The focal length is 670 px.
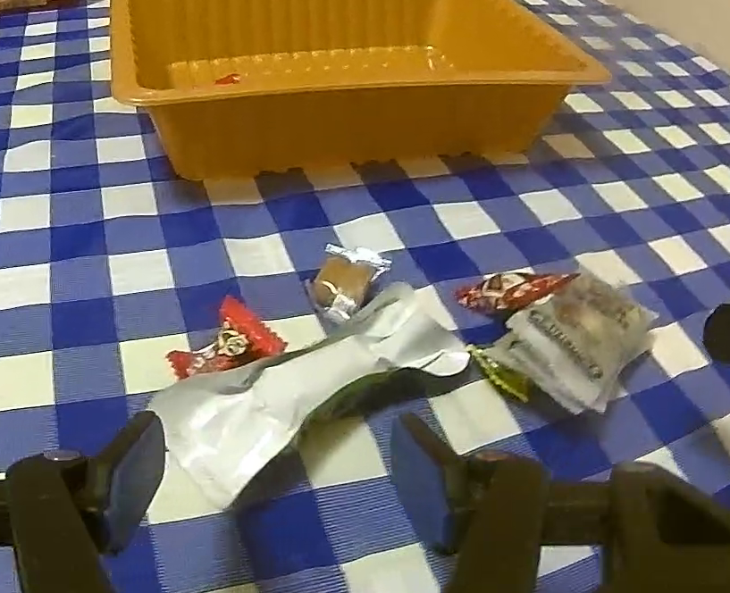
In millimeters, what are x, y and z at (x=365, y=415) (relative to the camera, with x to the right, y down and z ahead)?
(1, 44, 245)

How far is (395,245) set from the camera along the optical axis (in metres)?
0.323

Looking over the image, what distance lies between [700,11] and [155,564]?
27.30 inches

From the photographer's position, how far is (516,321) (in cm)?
23.7

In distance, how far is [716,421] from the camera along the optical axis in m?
0.257

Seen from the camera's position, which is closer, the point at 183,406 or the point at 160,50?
the point at 183,406

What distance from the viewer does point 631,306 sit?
0.267 m

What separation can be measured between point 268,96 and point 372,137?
0.070m

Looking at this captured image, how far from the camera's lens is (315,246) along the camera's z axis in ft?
1.039

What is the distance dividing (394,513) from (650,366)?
139 millimetres

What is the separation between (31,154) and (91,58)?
0.461 ft

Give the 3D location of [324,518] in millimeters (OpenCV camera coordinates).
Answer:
(-12, 73, 211)

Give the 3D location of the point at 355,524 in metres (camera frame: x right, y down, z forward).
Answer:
(-0.002, 0.075, 0.211)

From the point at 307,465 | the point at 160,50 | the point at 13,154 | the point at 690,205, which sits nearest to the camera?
the point at 307,465

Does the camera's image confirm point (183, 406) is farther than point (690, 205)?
No

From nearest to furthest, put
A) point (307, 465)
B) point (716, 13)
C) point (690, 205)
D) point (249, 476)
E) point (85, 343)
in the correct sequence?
point (249, 476), point (307, 465), point (85, 343), point (690, 205), point (716, 13)

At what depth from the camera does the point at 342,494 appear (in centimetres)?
21.9

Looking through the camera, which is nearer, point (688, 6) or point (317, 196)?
point (317, 196)

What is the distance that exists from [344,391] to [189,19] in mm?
332

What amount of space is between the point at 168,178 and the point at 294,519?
0.210 meters

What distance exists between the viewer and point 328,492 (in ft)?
0.718

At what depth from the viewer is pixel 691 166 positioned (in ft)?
1.392

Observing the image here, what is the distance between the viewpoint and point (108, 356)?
24.8 cm
